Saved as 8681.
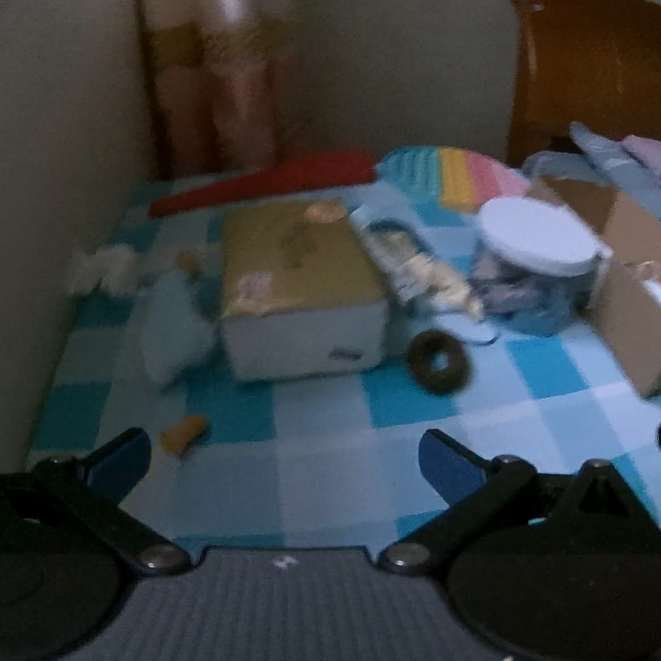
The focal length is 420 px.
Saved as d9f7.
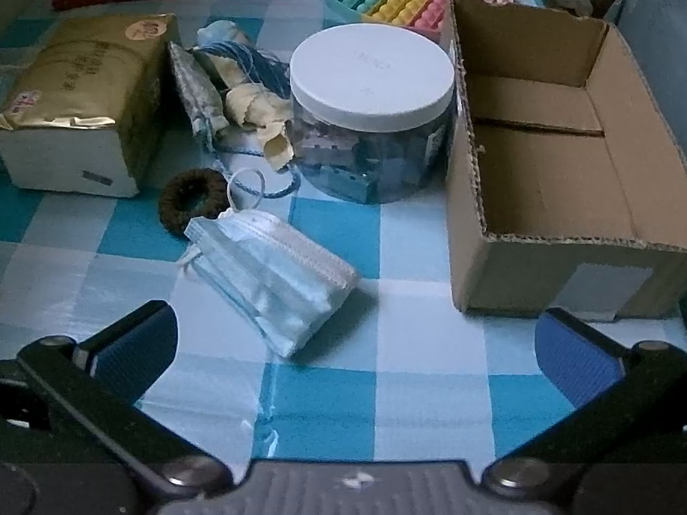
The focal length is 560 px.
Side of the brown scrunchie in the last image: left.
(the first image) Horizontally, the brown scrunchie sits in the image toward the right.
